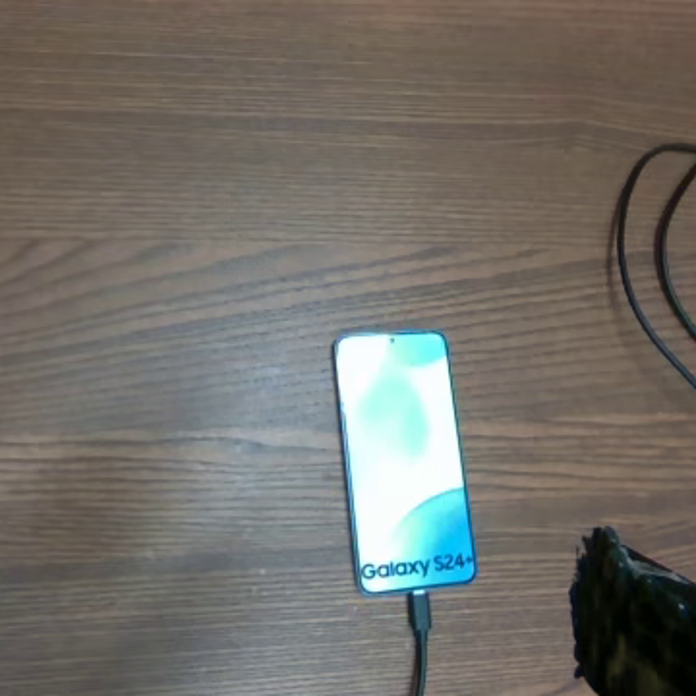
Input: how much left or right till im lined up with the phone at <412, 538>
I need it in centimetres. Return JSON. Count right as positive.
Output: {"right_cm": 7.6}
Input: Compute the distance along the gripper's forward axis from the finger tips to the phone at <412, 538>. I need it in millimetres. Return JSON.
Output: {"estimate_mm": 220}
